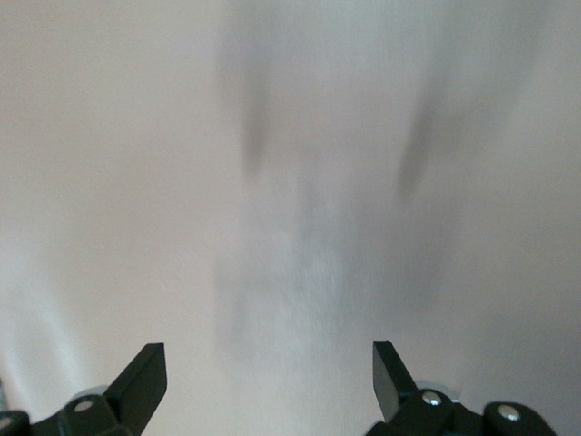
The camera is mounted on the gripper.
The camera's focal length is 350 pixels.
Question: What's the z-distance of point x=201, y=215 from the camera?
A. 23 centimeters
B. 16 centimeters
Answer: A

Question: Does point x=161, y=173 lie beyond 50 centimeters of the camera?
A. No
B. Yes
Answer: A

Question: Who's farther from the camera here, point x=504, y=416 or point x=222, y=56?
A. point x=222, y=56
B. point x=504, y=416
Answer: A

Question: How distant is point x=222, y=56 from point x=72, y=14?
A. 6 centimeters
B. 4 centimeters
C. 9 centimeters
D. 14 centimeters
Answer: C

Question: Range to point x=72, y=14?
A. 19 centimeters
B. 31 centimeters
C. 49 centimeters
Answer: A

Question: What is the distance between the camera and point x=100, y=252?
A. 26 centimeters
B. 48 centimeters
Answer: A

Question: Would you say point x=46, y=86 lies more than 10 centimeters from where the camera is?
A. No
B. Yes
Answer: B

